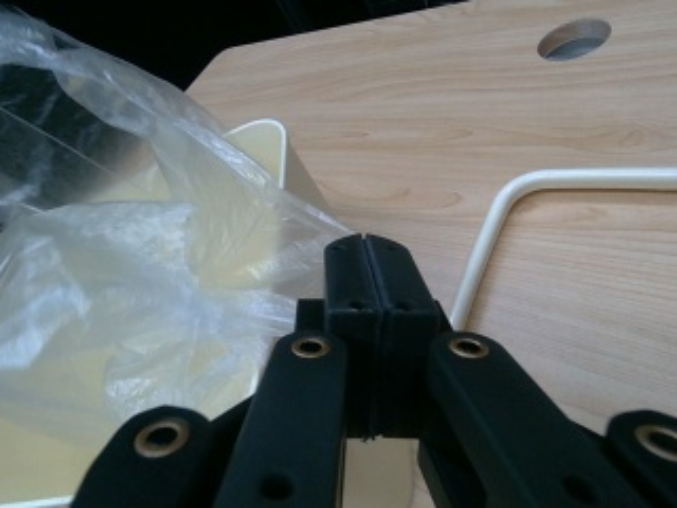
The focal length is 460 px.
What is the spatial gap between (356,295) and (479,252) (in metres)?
0.208

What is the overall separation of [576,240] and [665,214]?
4.3cm

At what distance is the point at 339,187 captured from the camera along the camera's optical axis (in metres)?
0.389

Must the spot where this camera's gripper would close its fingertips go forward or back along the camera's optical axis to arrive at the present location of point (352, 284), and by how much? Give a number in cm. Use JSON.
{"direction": "back", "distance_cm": 2.4}

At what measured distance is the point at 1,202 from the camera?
0.222m

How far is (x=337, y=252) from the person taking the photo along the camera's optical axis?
10.9 centimetres

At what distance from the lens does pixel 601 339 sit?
0.228m

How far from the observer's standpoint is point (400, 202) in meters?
0.345

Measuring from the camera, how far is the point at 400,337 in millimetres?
80

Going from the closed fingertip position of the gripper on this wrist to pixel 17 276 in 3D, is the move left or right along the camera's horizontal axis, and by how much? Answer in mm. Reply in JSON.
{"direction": "left", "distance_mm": 162}

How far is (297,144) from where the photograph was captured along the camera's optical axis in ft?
1.509

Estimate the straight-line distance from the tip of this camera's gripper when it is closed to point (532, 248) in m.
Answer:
0.195

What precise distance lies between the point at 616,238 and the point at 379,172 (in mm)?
179

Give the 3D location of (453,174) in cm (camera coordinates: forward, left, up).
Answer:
(33.7, -8.3, 5.8)

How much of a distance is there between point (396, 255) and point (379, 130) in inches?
12.76

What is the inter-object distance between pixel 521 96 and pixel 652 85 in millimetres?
82

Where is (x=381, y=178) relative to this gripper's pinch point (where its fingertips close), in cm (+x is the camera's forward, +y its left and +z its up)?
(25.8, -3.1, 6.7)

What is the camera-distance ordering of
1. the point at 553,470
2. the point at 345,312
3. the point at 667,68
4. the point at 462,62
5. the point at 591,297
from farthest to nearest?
1. the point at 462,62
2. the point at 667,68
3. the point at 591,297
4. the point at 345,312
5. the point at 553,470

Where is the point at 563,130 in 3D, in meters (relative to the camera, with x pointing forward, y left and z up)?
(0.314, -0.151, 0.083)

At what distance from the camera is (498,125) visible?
1.131 ft

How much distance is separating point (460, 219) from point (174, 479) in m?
0.283

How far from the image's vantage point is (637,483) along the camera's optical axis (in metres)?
0.054

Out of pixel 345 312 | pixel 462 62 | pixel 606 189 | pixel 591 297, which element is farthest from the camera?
pixel 462 62

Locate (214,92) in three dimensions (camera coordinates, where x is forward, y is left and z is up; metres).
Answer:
(0.650, 0.178, 0.232)

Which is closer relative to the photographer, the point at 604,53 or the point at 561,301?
the point at 561,301

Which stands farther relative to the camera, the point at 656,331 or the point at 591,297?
the point at 591,297

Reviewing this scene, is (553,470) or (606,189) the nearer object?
(553,470)
